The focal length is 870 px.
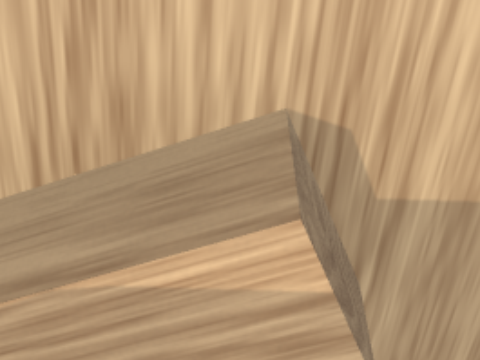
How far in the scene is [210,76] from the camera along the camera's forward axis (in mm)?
110

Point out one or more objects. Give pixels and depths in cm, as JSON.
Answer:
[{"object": "block", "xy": [82, 319], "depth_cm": 10.8}]

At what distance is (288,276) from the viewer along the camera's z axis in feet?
0.341

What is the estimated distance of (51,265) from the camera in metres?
0.107

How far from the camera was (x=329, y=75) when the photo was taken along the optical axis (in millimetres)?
110
